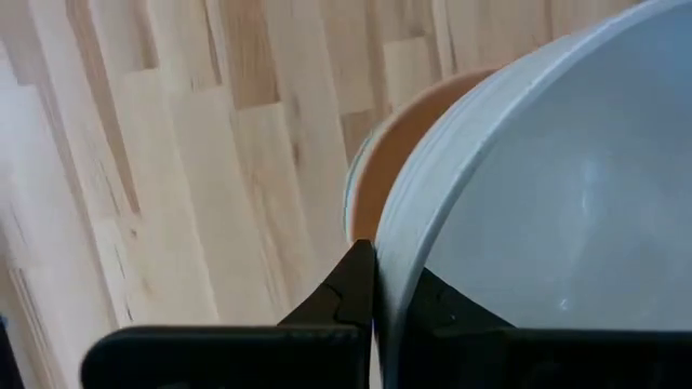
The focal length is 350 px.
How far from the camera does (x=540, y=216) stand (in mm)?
130

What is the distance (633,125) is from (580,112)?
0.072ft

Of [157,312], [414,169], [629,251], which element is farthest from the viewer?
[157,312]

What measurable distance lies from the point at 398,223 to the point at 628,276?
0.110 m

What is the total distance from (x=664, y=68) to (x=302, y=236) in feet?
0.812

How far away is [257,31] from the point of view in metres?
0.279

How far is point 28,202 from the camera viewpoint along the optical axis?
292 millimetres

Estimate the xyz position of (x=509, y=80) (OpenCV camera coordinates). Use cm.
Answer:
(3.7, -2.7, 8.0)

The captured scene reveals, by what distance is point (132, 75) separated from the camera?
0.922 feet

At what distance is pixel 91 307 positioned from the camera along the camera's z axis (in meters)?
0.304

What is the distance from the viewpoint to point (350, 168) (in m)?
0.291

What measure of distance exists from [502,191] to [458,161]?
0.057 m

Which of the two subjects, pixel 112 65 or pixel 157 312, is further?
pixel 157 312

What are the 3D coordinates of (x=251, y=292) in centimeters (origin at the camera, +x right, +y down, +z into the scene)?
(-8.5, 8.3, 30.5)

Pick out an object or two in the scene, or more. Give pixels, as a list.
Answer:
- peach-orange bowl (416, 136)

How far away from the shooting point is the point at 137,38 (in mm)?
278

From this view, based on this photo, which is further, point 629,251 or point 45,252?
point 45,252

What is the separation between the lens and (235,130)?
28.8cm
